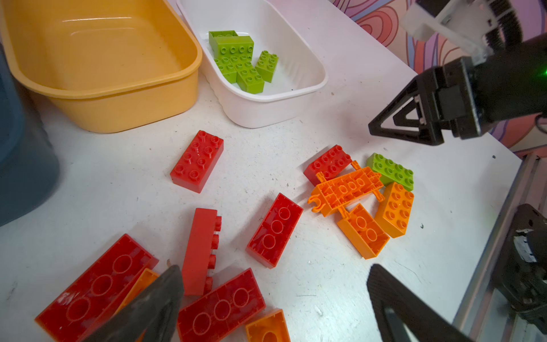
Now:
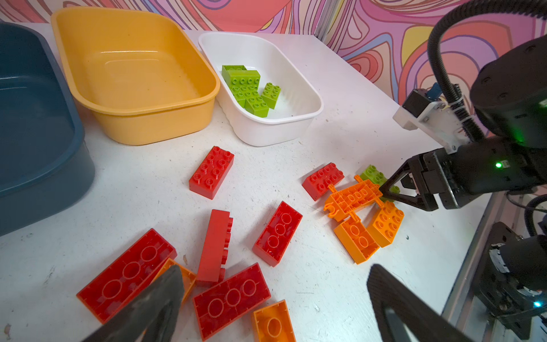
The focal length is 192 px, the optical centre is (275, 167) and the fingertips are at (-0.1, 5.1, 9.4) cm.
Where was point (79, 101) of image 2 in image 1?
[23, 84]
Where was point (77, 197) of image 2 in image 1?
[40, 197]
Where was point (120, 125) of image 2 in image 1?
[82, 111]
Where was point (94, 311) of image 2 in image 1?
[56, 338]
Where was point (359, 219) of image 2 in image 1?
[365, 209]
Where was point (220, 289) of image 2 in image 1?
[207, 302]
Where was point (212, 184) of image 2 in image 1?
[198, 176]
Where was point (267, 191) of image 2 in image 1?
[263, 180]
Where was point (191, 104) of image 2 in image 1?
[167, 80]
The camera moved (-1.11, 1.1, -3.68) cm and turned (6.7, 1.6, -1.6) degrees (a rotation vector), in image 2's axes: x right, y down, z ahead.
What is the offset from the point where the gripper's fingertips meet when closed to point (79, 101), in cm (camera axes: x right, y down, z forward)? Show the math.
In image 1: (23, 84)
Lens distortion: small
Without the rotation = (23, 84) rotated by (-6.7, -1.6, 1.6) degrees = (22, 100)
Disparity in x = 22 - 79 = -57 px
Pixels from centre = 22 - 275 = -253 px
Depth = (focal length · move right - pixels from centre · move ahead) / disparity = (192 · (-1.11) - (-253) · (-3.68)) / (-57) = (-213.12 - 931.04) / (-57) = -1144.16 / (-57) = 20.1 cm
Right of the camera ≈ -20.6 cm
Down from the camera ≈ -6.5 cm
Offset = (right, down, depth) - fingertips = (-20.6, -6.5, 20.1) - (-0.1, 5.1, 9.4) = (-20.5, -11.6, 10.7) cm
Between the fingers? no
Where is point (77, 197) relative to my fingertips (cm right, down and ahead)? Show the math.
In image 1: (40, 197)
Lens distortion: small
Without the rotation = (40, 197) rotated by (-6.7, -1.6, 1.6) degrees = (19, 215)
Disparity in x = 19 - 77 = -58 px
Pixels from centre = 19 - 275 = -256 px
Depth = (focal length · move right - pixels from centre · move ahead) / disparity = (192 · (-1.11) - (-256) · (-3.68)) / (-58) = (-213.12 - 942.08) / (-58) = -1155.2 / (-58) = 19.9 cm
Right of the camera ≈ -20.6 cm
Down from the camera ≈ 2.9 cm
Offset = (right, down, depth) - fingertips = (-20.6, 2.9, 19.9) - (-0.1, 5.1, 9.4) = (-20.5, -2.2, 10.5) cm
Between the fingers? no
